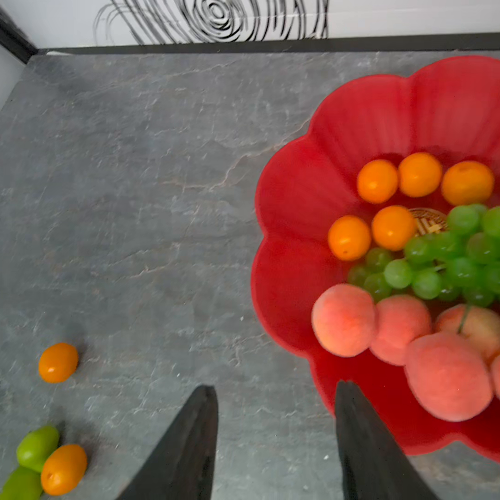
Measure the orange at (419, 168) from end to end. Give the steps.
Physical size ≈ 3.2 cm
Endpoints: (418, 152), (422, 196)
Apparent size = √((422 − 418)² + (196 − 152)²) = 44 px
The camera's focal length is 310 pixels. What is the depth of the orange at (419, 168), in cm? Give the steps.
Depth = focal length × physical size ÷ apparent size = 310 × 3.2 ÷ 44 = 22.5 cm
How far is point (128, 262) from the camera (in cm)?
33.7
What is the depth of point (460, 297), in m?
0.213
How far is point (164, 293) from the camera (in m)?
0.310
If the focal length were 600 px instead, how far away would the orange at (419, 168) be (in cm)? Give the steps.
Depth = focal length × physical size ÷ apparent size = 600 × 3.2 ÷ 44 = 43.6 cm
